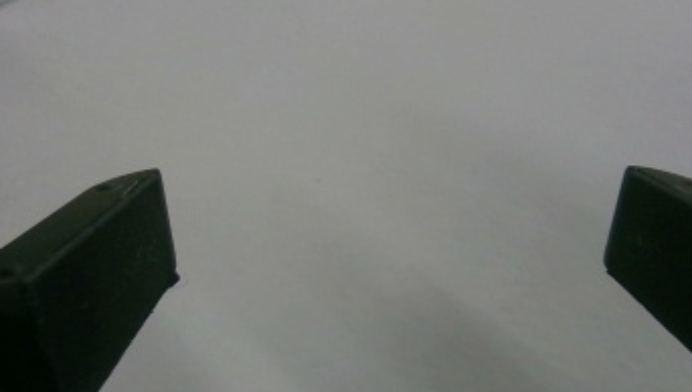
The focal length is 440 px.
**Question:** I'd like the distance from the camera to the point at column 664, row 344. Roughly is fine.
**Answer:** 5 inches

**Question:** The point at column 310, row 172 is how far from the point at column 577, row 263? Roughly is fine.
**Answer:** 4 inches

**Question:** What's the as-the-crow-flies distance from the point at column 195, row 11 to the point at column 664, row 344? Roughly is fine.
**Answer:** 10 inches

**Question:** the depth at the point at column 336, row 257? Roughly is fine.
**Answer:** 6 inches

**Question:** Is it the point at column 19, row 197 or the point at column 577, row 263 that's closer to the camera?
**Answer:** the point at column 577, row 263

